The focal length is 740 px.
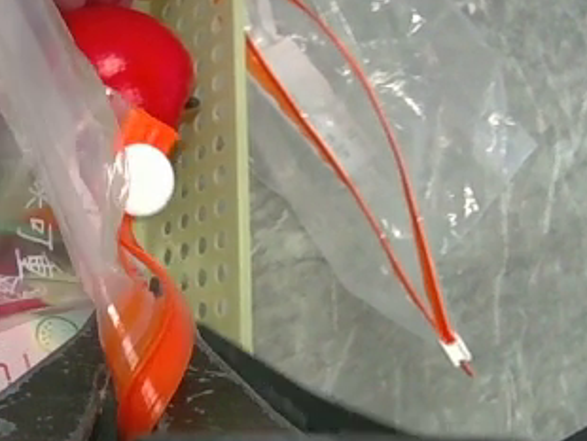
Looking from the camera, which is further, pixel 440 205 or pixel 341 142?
pixel 440 205

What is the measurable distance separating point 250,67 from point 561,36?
38.9 cm

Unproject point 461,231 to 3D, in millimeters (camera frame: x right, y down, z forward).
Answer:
(111, 7, 522)

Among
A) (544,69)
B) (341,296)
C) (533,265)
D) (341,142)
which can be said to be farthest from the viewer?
(544,69)

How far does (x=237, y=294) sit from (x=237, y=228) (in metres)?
0.028

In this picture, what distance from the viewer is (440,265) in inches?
19.92

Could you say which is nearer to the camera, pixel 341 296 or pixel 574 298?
pixel 341 296

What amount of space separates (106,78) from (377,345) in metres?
0.242

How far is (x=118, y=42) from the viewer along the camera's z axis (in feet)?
1.016

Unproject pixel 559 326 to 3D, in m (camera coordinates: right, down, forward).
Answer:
(0.189, 0.076, 0.568)

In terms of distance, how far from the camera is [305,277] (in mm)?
437

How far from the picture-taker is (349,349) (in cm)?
44.6

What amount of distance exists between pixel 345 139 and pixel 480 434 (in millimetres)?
223

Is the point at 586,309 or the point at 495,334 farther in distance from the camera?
the point at 586,309

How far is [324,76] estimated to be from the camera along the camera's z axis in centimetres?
38.9

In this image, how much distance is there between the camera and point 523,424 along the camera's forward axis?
1.717 ft

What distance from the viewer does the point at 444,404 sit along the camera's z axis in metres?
0.483

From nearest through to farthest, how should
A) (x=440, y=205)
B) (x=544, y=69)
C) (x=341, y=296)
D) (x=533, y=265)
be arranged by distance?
(x=341, y=296) < (x=440, y=205) < (x=533, y=265) < (x=544, y=69)

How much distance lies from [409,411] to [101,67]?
11.18 inches

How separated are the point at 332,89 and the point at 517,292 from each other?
0.239 meters

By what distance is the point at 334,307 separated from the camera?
44.5cm

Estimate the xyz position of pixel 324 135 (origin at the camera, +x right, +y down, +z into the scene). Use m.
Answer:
(0.015, -0.044, 0.390)

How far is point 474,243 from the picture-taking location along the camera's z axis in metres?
0.532
